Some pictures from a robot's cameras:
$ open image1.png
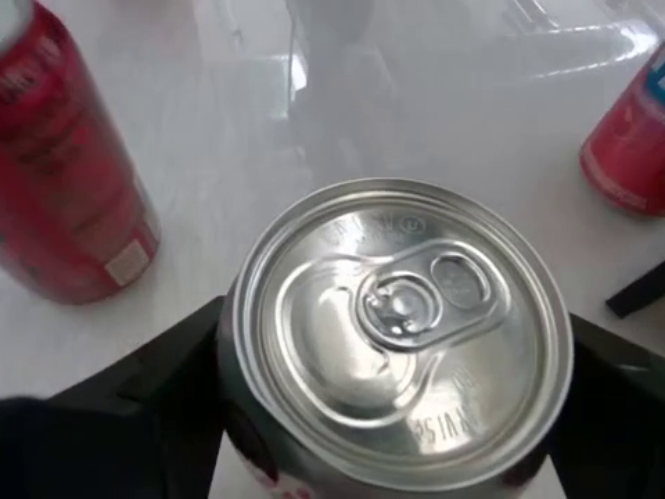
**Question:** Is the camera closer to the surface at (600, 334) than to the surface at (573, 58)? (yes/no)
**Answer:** yes

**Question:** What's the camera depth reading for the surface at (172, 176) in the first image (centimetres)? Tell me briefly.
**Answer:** 25.0 cm from the camera.

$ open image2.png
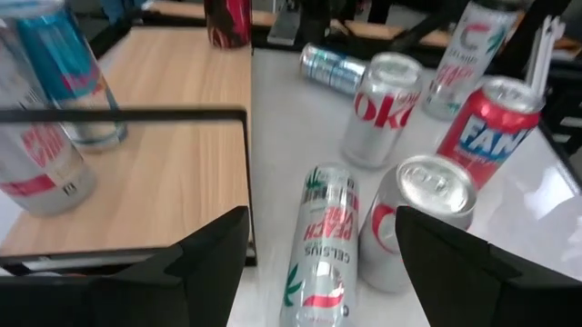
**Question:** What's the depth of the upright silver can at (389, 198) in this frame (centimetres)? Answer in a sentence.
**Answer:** I'd say 19.9 cm.

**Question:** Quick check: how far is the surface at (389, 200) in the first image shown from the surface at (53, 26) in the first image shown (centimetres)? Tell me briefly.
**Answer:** Around 11.4 cm, point to point.

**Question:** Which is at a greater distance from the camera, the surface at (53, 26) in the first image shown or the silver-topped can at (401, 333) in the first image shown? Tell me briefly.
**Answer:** Probably the surface at (53, 26) in the first image shown.

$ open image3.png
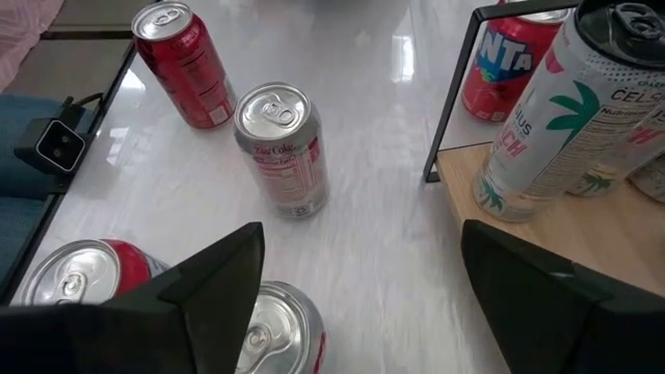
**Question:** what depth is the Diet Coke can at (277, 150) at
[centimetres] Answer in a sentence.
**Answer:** The depth is 23.1 cm.

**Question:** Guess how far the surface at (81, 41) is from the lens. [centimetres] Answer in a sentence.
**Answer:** Its depth is about 184.6 cm.

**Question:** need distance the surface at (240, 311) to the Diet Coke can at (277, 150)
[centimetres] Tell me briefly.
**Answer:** About 15.7 cm.

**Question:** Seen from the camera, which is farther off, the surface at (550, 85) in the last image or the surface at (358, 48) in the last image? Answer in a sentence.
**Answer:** The more distant is the surface at (358, 48) in the last image.

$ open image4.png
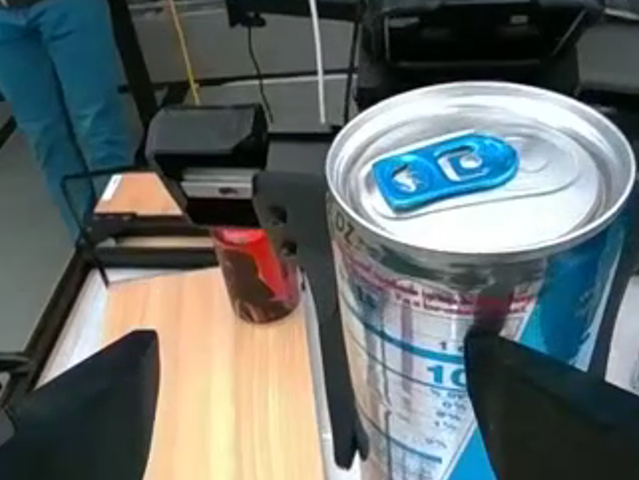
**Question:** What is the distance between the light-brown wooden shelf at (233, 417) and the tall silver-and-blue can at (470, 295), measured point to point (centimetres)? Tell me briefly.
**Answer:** Around 44.1 cm, point to point.

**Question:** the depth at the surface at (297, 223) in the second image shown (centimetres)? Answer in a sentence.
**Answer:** I'd say 26.3 cm.

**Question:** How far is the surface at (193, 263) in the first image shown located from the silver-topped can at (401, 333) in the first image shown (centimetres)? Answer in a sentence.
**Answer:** The distance is about 16.9 cm.

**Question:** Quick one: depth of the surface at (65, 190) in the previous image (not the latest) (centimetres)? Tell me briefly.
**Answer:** Depth: 36.2 cm.

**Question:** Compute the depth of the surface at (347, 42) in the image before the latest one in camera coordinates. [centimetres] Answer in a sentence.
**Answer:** The camera is 45.5 cm from the surface at (347, 42) in the image before the latest one.

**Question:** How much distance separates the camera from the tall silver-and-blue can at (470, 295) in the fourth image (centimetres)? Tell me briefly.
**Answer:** Maybe 11.1 cm.

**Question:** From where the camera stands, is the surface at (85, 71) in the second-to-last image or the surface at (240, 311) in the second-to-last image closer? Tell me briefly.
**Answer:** Going with the surface at (240, 311) in the second-to-last image.

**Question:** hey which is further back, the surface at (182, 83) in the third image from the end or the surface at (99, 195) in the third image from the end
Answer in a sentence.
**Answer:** The surface at (182, 83) in the third image from the end sits farther back.

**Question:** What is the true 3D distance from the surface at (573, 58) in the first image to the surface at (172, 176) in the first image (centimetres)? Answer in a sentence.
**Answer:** I get 29.5 cm.

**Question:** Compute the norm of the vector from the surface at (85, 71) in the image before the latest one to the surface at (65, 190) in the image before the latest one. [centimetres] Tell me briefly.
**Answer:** Best guess: 176.2 cm.

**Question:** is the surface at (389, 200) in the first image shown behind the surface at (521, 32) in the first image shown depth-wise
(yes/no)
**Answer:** no

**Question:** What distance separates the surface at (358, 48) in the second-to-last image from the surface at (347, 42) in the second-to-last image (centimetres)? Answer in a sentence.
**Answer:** The distance is about 1.9 cm.

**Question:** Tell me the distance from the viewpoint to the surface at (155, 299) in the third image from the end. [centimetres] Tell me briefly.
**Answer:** 4.9 cm, roughly.

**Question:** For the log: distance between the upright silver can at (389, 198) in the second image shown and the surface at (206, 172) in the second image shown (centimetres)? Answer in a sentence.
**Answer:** It's about 17.6 cm.

